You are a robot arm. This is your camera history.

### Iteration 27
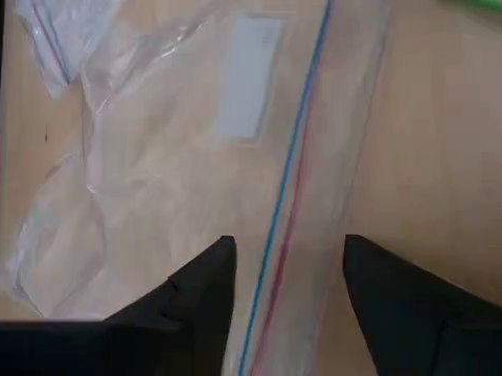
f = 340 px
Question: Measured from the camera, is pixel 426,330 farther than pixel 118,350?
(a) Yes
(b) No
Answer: a

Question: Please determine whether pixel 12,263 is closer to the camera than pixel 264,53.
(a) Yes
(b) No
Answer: b

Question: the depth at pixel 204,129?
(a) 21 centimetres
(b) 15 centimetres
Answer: b


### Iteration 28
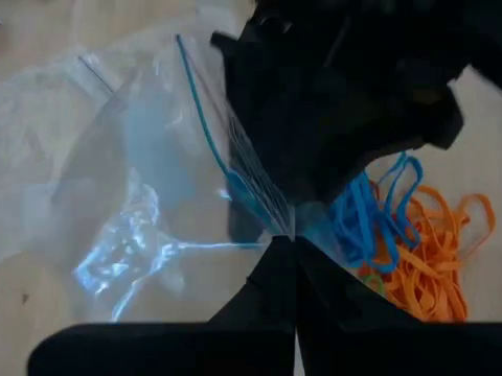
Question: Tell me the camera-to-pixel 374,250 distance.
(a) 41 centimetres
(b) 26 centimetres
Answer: b

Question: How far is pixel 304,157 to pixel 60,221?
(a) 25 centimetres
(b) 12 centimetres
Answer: a

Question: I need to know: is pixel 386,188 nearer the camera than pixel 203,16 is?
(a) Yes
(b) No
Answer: a

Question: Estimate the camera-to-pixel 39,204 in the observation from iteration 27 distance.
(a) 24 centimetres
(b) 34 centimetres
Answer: a

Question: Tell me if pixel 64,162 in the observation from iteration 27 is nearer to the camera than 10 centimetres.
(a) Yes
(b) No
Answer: b

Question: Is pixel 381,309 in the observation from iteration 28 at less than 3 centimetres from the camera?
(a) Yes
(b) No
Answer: b

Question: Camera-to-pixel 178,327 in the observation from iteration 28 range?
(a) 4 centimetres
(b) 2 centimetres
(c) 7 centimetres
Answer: a

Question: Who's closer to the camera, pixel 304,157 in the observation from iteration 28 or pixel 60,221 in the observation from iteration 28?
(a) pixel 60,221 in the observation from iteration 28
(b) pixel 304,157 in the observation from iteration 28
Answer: b

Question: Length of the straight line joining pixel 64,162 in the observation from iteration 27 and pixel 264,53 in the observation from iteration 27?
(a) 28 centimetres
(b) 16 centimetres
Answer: b

